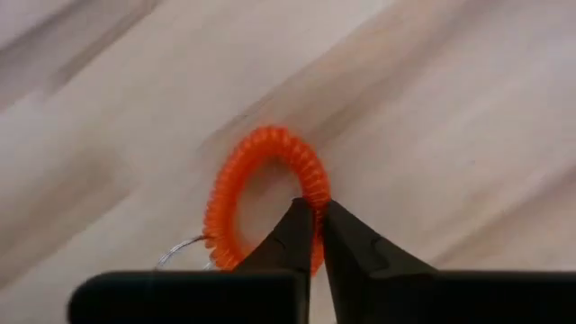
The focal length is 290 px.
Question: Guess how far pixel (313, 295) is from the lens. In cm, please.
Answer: Looks like 11.9 cm.

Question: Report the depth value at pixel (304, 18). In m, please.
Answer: About 0.097 m from the camera.

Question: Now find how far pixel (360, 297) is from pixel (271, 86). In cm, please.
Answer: roughly 7.1 cm

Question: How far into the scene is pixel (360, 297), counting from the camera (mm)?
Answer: Somewhere near 62 mm.

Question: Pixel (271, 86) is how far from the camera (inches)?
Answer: 4.0 in, roughly.

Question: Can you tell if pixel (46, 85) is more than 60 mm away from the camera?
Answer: Yep

